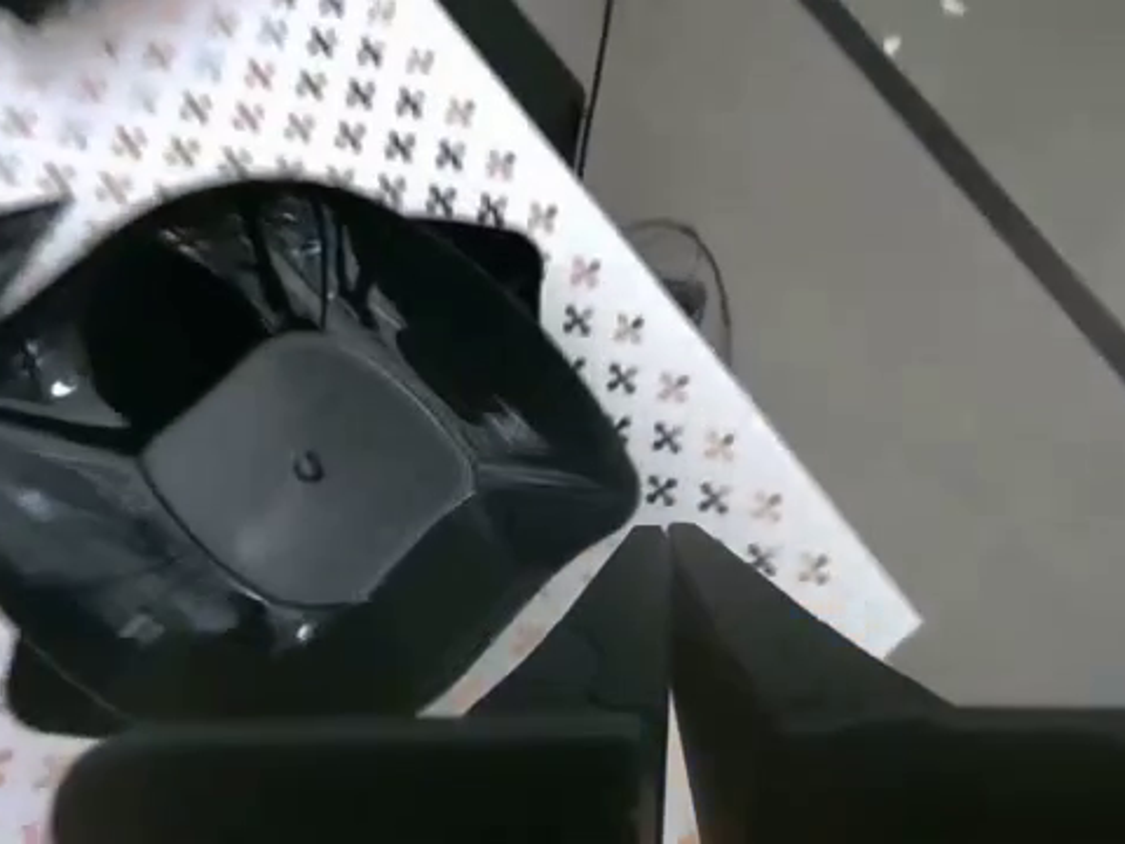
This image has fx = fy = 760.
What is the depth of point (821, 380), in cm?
124.5
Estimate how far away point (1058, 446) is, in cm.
127.3
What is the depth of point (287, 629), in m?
0.139
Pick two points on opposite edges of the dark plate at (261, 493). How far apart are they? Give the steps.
True span ≈ 9.8 cm
Edges: (28, 642), (497, 290)
Span in pixels = sqrt((497 - 28)^2 + (642 - 290)^2) = 586 px
